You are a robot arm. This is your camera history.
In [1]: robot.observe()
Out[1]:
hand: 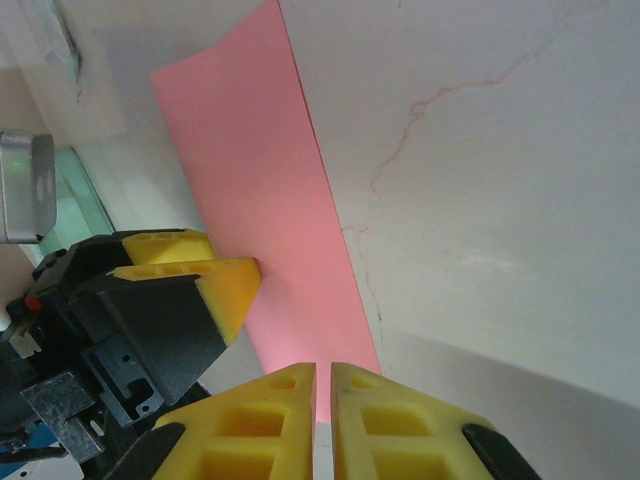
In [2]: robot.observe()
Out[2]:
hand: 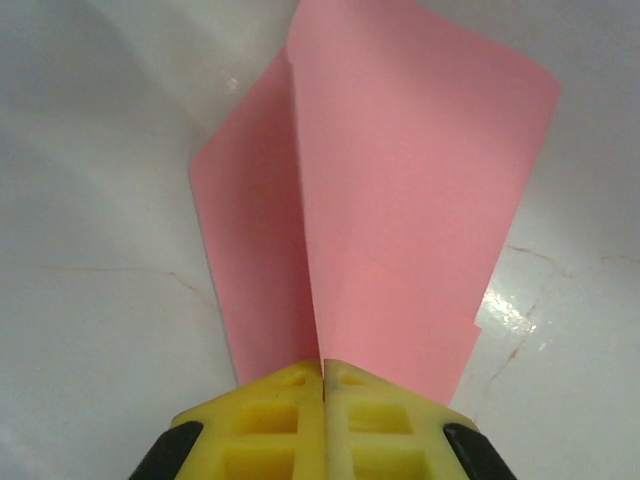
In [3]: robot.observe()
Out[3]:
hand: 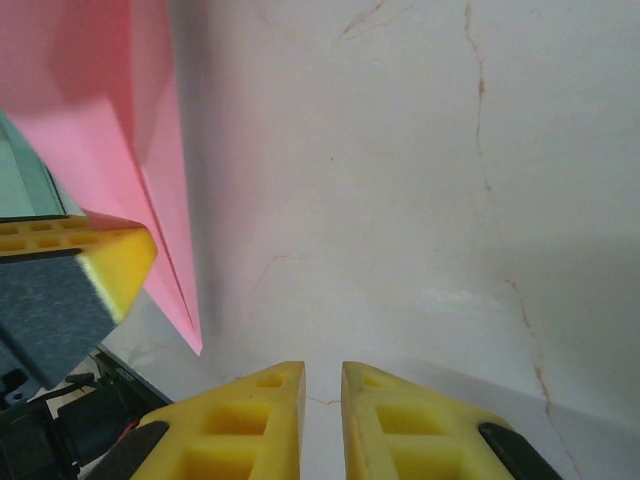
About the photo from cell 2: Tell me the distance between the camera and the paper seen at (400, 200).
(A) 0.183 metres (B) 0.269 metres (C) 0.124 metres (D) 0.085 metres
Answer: (C)
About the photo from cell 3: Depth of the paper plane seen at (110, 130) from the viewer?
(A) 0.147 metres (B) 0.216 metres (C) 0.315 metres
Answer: (A)
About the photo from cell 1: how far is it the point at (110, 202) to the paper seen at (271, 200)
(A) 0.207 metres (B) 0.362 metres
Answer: (B)
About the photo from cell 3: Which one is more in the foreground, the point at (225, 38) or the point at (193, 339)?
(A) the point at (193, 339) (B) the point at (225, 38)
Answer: (B)
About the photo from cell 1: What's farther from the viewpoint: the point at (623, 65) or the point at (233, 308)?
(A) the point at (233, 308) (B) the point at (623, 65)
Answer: (A)
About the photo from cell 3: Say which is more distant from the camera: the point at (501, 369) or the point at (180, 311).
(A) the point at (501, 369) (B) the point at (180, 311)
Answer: (B)
